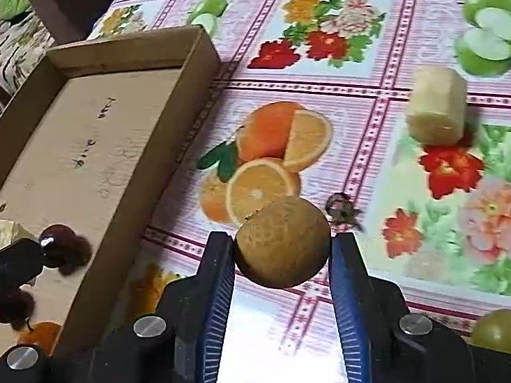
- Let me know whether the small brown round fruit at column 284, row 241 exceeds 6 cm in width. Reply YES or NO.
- NO
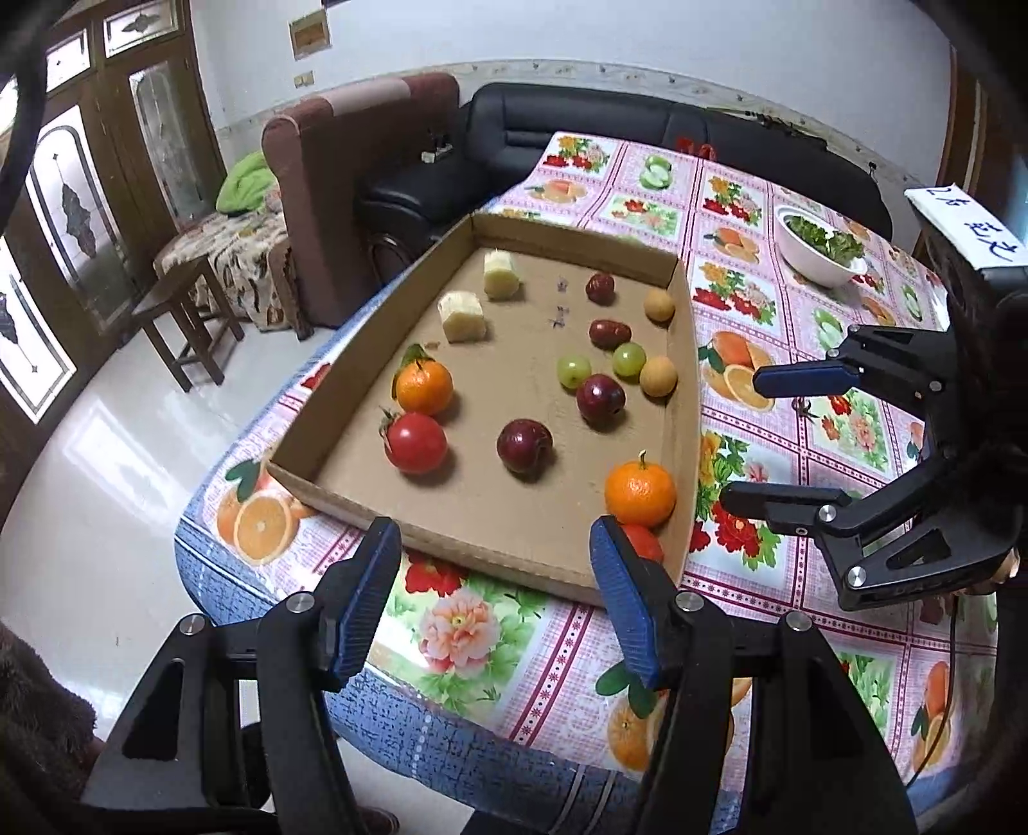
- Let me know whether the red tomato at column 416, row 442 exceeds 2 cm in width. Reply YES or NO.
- YES
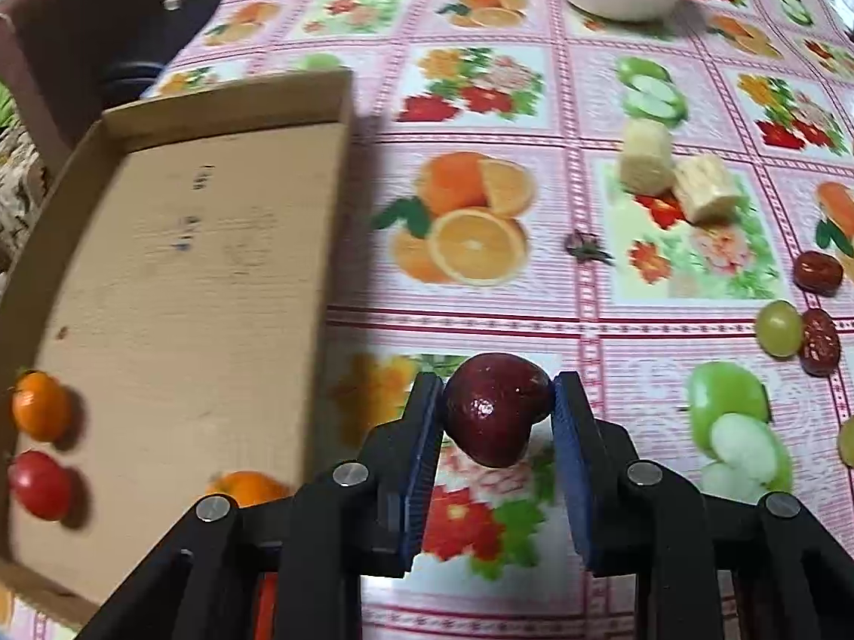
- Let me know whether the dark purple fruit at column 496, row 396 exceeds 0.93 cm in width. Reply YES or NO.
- YES
